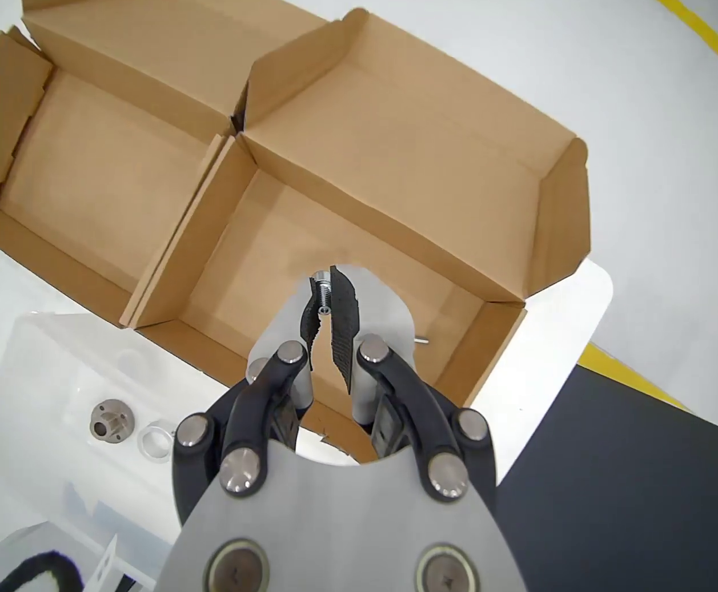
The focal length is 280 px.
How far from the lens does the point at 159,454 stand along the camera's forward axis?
32.3 centimetres

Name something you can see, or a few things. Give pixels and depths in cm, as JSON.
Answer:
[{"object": "small bolt", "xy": [323, 290], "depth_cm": 12.5}, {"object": "cardboard box", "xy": [407, 181], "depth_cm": 26.7}]

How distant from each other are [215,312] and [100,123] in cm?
27.2

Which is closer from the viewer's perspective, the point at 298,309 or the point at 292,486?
the point at 292,486

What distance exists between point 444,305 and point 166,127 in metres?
0.39

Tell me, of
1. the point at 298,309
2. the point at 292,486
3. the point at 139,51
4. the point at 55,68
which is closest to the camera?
the point at 292,486

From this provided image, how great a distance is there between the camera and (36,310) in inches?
12.15

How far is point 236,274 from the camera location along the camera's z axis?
1.032 feet

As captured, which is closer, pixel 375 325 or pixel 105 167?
pixel 375 325

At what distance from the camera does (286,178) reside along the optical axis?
0.953 feet

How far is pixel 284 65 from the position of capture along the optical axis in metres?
0.24

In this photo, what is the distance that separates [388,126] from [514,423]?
384 millimetres

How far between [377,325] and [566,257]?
0.24m

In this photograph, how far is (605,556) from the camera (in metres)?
0.41

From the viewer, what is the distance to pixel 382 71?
332 mm

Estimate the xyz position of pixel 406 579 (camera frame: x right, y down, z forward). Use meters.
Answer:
(0.008, 0.048, 0.046)

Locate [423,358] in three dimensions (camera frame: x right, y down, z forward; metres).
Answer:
(0.071, 0.073, 0.325)

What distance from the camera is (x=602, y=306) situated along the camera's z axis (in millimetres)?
329
